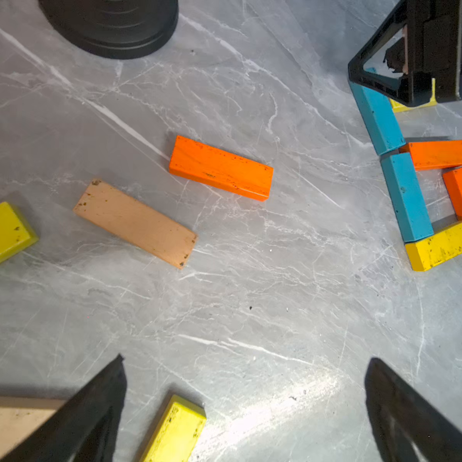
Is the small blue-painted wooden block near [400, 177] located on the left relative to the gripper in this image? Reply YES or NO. NO.
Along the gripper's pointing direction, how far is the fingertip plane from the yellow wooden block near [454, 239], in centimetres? The yellow wooden block near [454, 239]: 19.2 centimetres.
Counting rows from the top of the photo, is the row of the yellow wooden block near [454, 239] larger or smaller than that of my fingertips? The row number is smaller for the yellow wooden block near [454, 239].
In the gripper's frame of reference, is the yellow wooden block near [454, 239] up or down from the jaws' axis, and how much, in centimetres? Move the gripper 5.6 centimetres down.
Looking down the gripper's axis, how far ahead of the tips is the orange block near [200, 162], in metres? 0.157 metres or so.
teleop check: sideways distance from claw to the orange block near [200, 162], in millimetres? 40 millimetres left, roughly.
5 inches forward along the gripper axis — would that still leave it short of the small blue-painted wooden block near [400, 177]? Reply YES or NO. YES.
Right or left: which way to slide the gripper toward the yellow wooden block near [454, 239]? Right for the yellow wooden block near [454, 239].
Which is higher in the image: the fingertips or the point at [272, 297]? The point at [272, 297] is higher in the image.
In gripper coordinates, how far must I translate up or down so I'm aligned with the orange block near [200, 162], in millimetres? You'd move 34 millimetres up.
